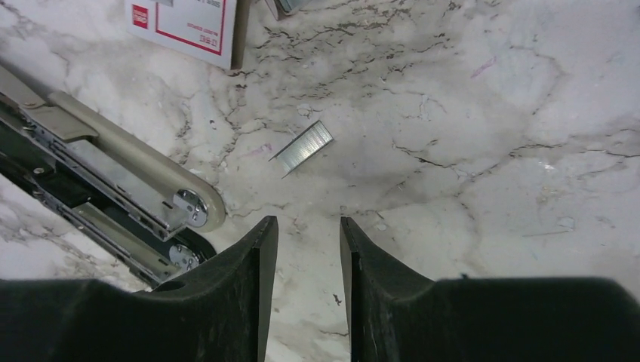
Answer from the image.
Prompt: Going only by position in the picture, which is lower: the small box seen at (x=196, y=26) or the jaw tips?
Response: the jaw tips

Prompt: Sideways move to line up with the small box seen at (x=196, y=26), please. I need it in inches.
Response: 2.2 in to the left

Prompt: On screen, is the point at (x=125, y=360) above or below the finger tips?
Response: below

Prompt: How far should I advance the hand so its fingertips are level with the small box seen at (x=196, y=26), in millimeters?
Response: 81 mm

